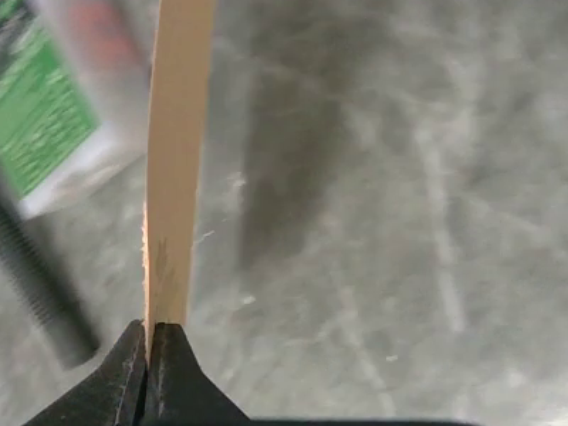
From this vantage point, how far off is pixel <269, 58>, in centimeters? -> I'd estimate 26.5 centimeters.
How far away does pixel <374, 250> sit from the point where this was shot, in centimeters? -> About 26.4 centimeters from the camera.
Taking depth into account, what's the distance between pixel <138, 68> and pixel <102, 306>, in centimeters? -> Somewhere around 14.9 centimeters.
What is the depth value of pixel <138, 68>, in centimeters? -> Around 28.8 centimeters.
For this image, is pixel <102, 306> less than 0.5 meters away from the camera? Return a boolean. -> True
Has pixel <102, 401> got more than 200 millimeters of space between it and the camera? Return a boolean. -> False
